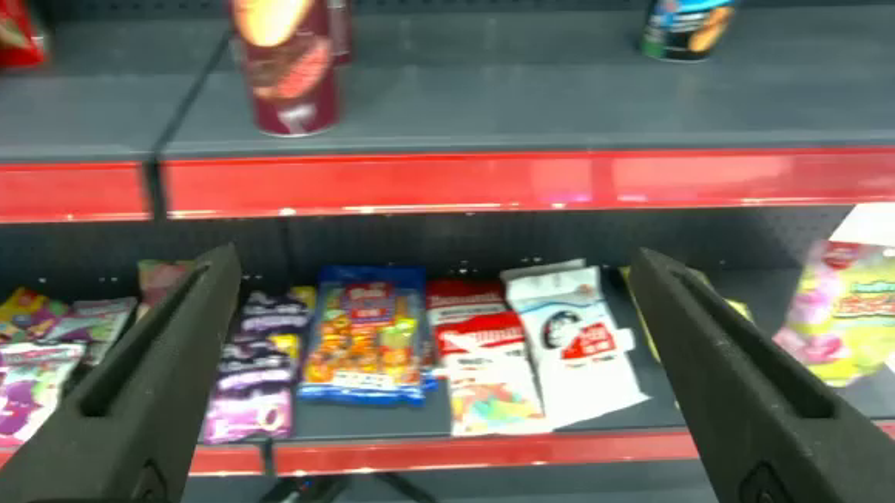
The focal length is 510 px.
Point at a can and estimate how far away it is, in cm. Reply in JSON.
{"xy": [283, 25], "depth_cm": 30.8}
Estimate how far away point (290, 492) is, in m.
0.942
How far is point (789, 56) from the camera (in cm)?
46.2
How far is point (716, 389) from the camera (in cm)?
9.6
